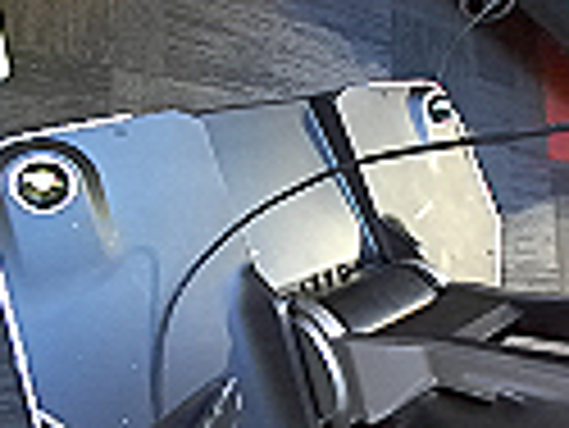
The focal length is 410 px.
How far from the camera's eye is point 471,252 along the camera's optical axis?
613 millimetres

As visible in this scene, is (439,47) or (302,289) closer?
(302,289)

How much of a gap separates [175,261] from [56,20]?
52.0 cm

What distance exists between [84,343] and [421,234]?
43.9cm

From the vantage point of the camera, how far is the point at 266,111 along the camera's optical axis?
575mm

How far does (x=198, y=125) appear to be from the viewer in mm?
472

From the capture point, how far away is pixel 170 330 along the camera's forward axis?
1.344 ft

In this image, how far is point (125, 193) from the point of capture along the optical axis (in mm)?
416

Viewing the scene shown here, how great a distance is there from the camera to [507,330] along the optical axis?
1.208 ft

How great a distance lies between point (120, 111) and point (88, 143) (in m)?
0.320

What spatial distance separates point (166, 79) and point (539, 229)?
1163 millimetres

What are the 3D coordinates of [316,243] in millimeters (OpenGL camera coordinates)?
(41, -39, -527)

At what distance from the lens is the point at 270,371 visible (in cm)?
43.5

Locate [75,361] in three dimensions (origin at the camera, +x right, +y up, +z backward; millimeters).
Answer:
(-191, -135, -368)

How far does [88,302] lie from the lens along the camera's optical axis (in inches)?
14.76

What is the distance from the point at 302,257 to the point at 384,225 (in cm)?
12.3

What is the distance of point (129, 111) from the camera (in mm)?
713

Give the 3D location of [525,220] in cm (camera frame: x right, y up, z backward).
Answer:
(73.0, -2.1, -122.9)

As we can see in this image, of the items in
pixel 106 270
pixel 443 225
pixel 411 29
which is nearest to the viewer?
pixel 106 270

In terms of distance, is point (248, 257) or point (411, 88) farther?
point (411, 88)

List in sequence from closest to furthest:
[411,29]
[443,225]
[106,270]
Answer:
[106,270], [443,225], [411,29]

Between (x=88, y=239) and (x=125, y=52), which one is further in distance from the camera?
(x=125, y=52)

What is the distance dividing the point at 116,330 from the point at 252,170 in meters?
0.251
